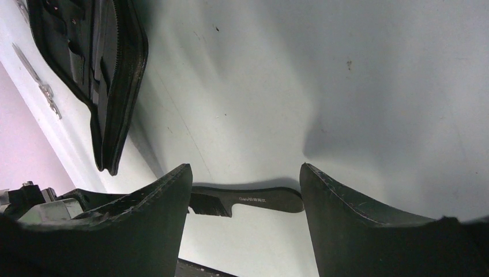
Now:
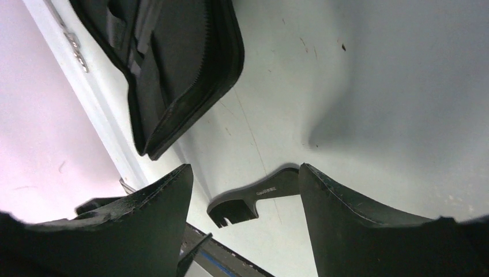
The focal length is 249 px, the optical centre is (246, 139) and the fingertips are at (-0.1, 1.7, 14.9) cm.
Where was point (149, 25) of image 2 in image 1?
[99, 52]
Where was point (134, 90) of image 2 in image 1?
[96, 117]
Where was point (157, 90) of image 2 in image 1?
[107, 102]
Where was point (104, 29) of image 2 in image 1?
[69, 69]
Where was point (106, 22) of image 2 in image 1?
[69, 62]
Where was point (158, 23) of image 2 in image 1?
[104, 48]
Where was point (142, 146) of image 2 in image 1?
[100, 158]
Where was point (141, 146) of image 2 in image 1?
[99, 157]
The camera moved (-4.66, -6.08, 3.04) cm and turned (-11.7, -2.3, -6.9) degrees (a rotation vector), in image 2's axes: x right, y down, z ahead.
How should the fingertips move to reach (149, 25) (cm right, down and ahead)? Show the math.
In image 1: (99, 52)
Lens distortion: small
Without the rotation = (99, 52) rotated by (11.7, 2.3, 6.9) degrees = (113, -26)
Shift in y = -26 - 25 = -51 px
Pixels from centre = -26 - 139 = -165 px
Depth = (focal length * move down - pixels from centre * move ahead) / shift = (249 * (-6.08) - (-165) * 3.04) / (-51) = (-1513.92 - (-501.6)) / (-51) = -1012.32 / (-51) = 19.8 cm
Right of the camera ≈ -7.8 cm
Down from the camera ≈ -9.2 cm
From the fingertips = (right, down, depth) - fingertips = (-7.8, -9.2, 19.8) - (-0.1, 1.7, 14.9) = (-7.7, -10.9, 4.9) cm
If I closed now, would that point be between the fingertips? no
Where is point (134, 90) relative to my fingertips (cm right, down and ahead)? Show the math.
In image 1: (96, 117)
Lens distortion: small
Without the rotation = (96, 117) rotated by (11.7, 2.3, 6.9) degrees = (110, 47)
Shift in y = 47 - 90 = -43 px
Pixels from centre = 47 - 139 = -92 px
Depth = (focal length * move down - pixels from centre * move ahead) / shift = (249 * (-6.08) - (-92) * 3.04) / (-43) = (-1513.92 - (-279.68)) / (-43) = -1234.24 / (-43) = 28.7 cm
Right of the camera = (x - centre x) * depth / focal length = (134 - 246) * 28.7 / 249 = -12.9 cm
Down from the camera = (y - centre y) * depth / focal length = (90 - 139) * 28.7 / 249 = -5.6 cm
From the fingertips = (right, down, depth) - fingertips = (-12.9, -5.6, 28.7) - (-0.1, 1.7, 14.9) = (-12.8, -7.3, 13.8) cm
If I closed now, would that point be between the fingertips? no
